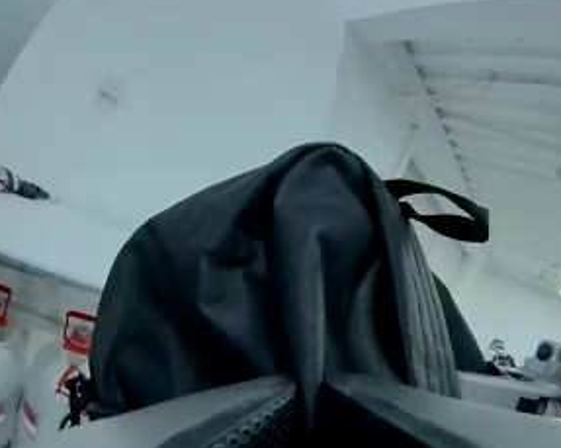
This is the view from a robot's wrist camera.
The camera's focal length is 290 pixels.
Let me know the depth of point <481, 141>.
A) 1.5 meters
B) 2.4 meters
B

Let me know the depth of point <122, 161>.
A) 1.2 meters
B) 5.3 meters
C) 2.5 meters
A

Let me know the depth of point <96, 20>.
A) 0.5 meters
B) 0.3 meters
C) 0.9 meters
D) 0.2 meters
C

Let me know the depth of point <513, 157>.
A) 1.1 meters
B) 10.3 meters
C) 2.3 meters
D) 4.8 meters
C

